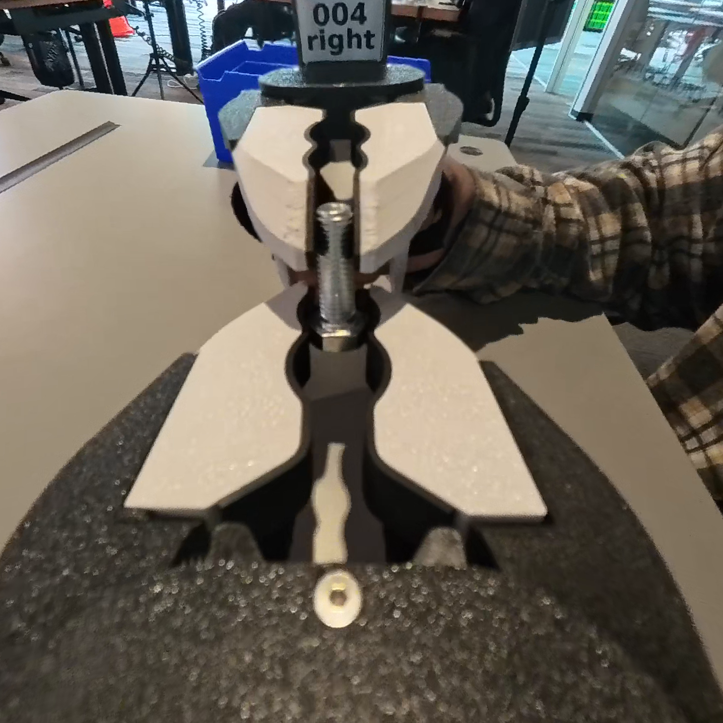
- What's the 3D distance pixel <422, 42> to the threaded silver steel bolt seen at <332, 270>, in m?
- about 1.919m
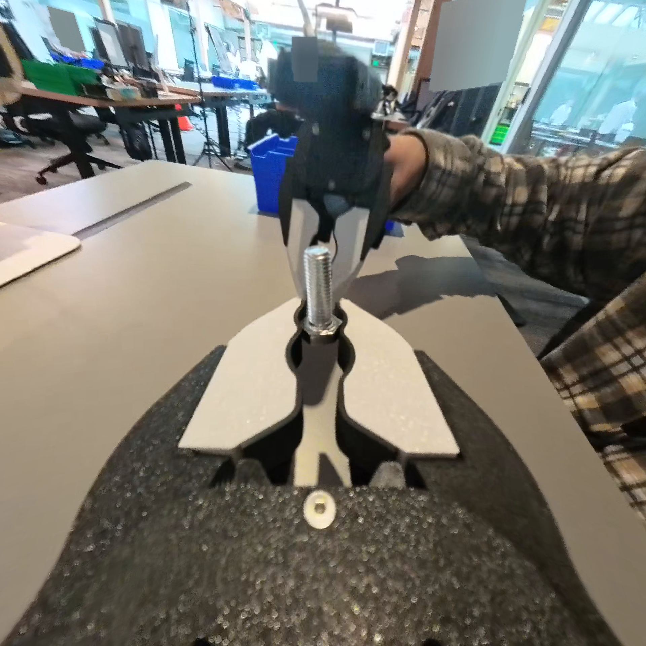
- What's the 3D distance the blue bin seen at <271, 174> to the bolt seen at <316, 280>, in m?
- about 0.460m
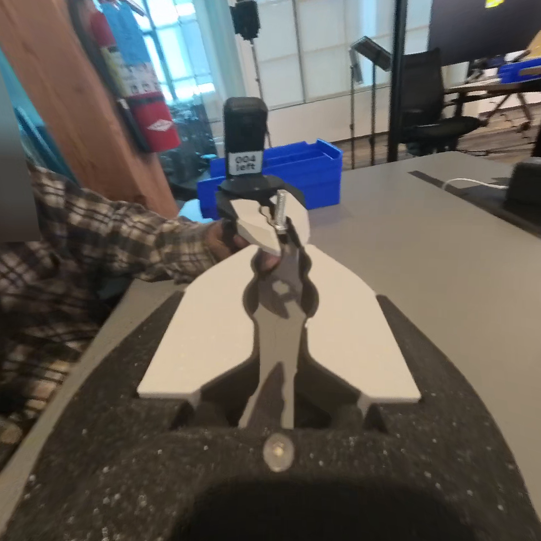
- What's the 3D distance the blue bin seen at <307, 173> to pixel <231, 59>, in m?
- about 4.517m
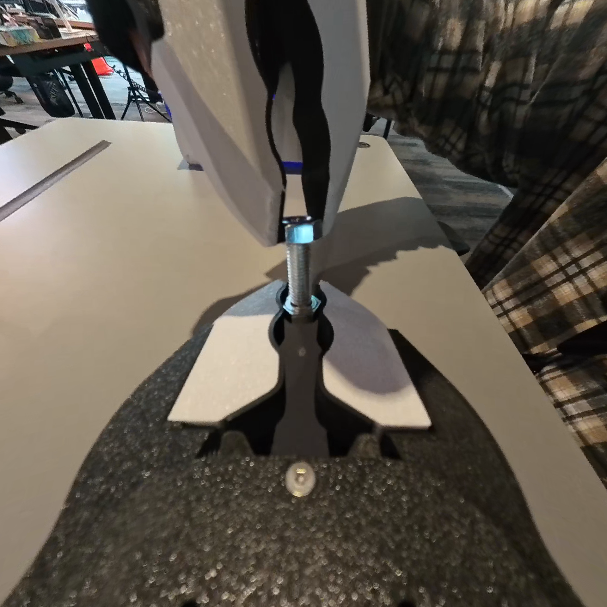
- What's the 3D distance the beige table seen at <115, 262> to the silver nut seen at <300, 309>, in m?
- about 0.273m
